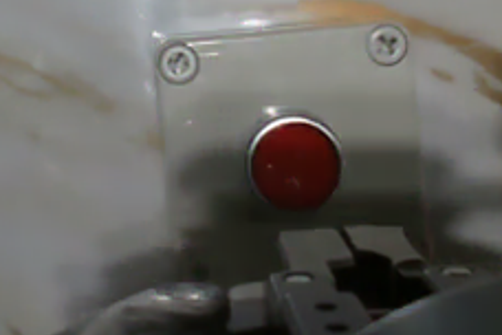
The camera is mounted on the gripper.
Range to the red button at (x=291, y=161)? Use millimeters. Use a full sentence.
The z-distance from the camera to the red button at (x=291, y=161) is 275 mm.

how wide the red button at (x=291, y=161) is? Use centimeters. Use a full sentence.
The estimated width of the red button at (x=291, y=161) is 2.5 cm.

